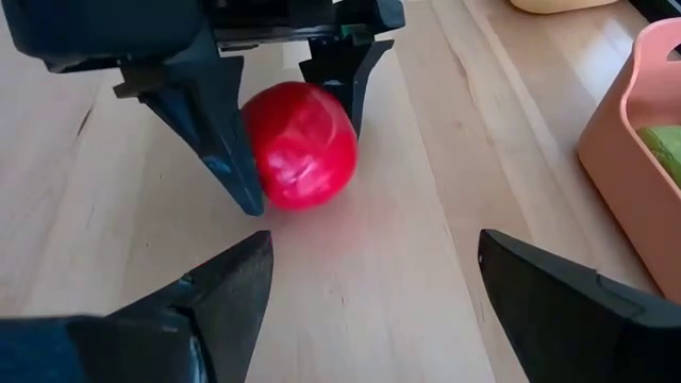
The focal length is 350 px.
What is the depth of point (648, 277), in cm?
19.3
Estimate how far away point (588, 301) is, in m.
0.064
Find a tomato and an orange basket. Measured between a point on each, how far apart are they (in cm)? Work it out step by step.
Tomato: at (299, 126), depth ~ 16.9 cm
Orange basket: at (640, 105), depth ~ 22.9 cm
Gap in the image plane ~ 22.1 cm
Depth gap = 22.9 - 16.9 = 6.0 cm
Straight-line distance = sqrt(gap in the image plane**2 + depth gap**2) = sqrt(22.1**2 + 6.0**2) = 22.9 cm
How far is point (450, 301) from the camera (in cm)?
18.5
